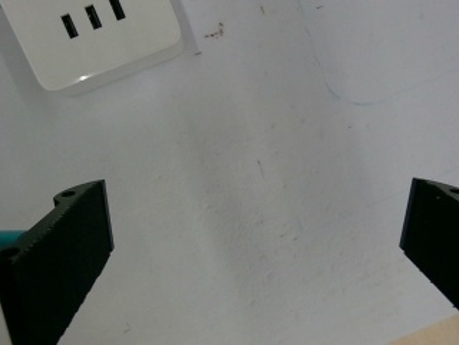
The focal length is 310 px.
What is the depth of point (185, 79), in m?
0.208
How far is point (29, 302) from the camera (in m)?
0.062
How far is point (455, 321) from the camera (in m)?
0.260
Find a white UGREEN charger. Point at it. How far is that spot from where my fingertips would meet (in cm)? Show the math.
Where the fingertips would meet: at (246, 190), depth ~ 11.2 cm
White UGREEN charger: at (89, 39), depth ~ 17.3 cm
Ahead = object depth - fingertip depth = 17.3 - 11.2 = 6.1 cm
Right of the fingertips ~ -8.2 cm
Down from the fingertips ~ -8.0 cm
Total distance = sqrt(ahead**2 + right**2 + down**2) = sqrt(6.1**2 + (-8.2)**2 + (-8.0)**2) = 13.0 cm
